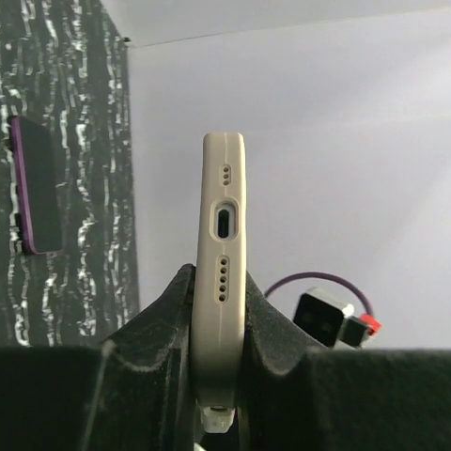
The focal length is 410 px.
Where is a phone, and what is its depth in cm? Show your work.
Location: (29, 136)
Opposite edges: (29, 120), (43, 252)
Apparent size = sqrt((43 - 29)^2 + (252 - 120)^2) = 133 px
Physical size ≈ 14.6 cm
Depth = focal length * physical size / apparent size = 410 * 14.6 / 133 = 45.0 cm
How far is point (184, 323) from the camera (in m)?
0.093
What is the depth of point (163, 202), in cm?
84.5
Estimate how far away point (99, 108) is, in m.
0.666
